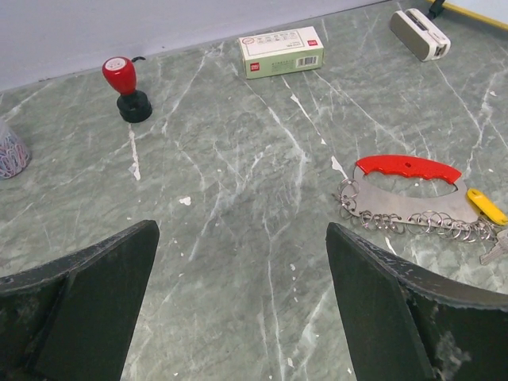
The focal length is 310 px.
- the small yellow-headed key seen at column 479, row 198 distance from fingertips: 30.2 cm
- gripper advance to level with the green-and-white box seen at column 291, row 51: 33.7 cm
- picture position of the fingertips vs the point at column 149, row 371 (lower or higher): Higher
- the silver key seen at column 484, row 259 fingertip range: 27.5 cm
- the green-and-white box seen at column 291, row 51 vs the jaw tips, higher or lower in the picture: Higher
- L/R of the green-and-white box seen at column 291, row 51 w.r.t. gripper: Right
